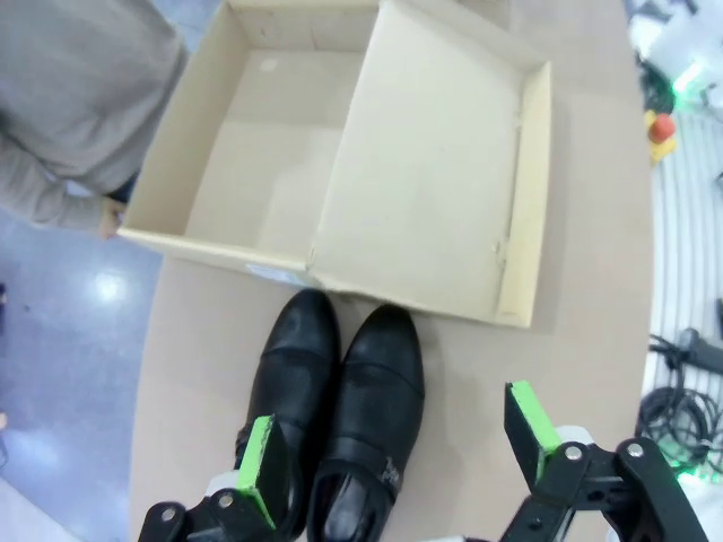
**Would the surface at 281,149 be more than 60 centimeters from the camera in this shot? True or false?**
false

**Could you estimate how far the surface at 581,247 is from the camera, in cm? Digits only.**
42.6

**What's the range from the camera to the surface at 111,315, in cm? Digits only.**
140.4

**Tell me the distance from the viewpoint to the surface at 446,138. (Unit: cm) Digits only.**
39.8

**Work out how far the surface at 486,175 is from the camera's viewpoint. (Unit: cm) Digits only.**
42.4

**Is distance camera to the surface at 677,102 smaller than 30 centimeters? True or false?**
false

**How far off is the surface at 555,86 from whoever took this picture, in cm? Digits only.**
46.3

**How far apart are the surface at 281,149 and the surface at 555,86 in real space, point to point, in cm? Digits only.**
37.3

